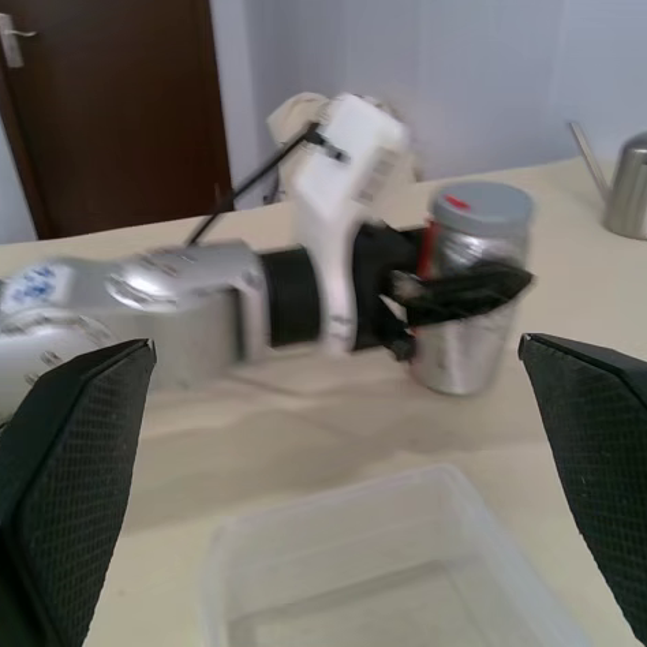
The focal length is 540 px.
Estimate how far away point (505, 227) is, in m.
0.267
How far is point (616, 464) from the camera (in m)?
0.073
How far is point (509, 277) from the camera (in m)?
0.259
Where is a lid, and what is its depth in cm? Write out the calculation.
Location: (485, 209)
Endpoints: (434, 201), (530, 215)
Size in the image = sqrt((530 - 434)^2 + (215 - 201)^2) = 97 px
Real size: about 4.8 cm
Depth = focal length * real size / size in the image = 540 * 4.8 / 97 = 26.7 cm
